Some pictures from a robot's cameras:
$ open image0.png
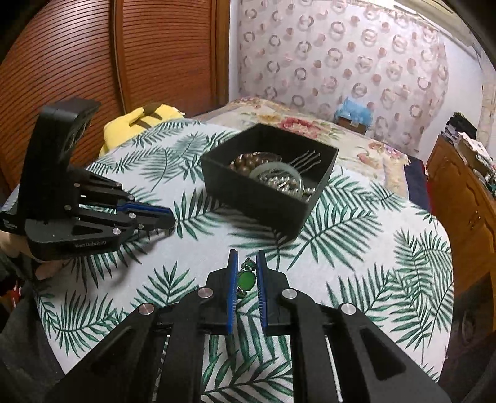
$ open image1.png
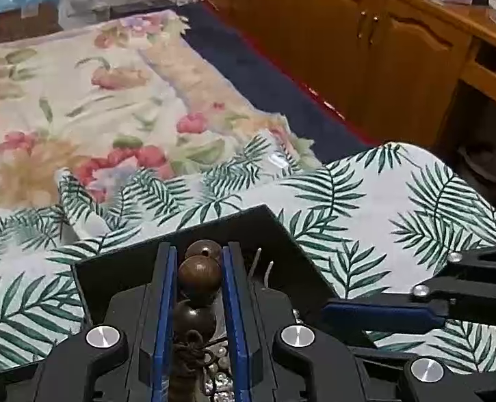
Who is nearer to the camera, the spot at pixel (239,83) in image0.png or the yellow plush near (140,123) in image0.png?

the yellow plush near (140,123) in image0.png

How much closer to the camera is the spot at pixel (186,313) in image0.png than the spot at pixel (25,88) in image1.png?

855 mm

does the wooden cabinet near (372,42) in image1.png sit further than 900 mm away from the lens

yes

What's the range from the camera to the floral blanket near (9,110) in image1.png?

851 mm

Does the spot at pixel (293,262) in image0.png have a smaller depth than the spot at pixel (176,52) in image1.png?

yes

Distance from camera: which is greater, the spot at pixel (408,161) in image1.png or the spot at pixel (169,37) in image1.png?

the spot at pixel (169,37) in image1.png

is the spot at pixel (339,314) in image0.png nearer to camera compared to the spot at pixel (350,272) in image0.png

yes

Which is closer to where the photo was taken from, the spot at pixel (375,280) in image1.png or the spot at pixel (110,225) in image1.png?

the spot at pixel (375,280) in image1.png

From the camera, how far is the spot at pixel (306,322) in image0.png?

60 mm

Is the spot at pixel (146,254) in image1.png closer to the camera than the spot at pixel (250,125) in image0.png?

yes

